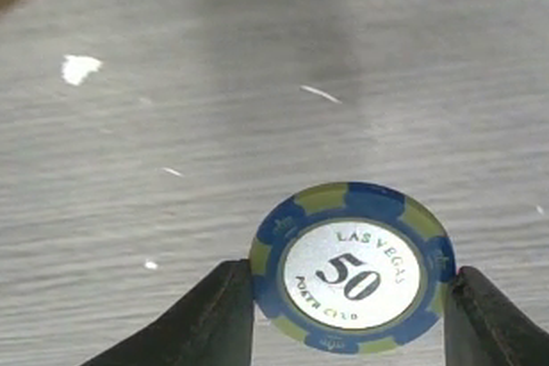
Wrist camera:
**Question:** 0.085m: is the poker chip wider than that? Reply YES or NO.
**Answer:** NO

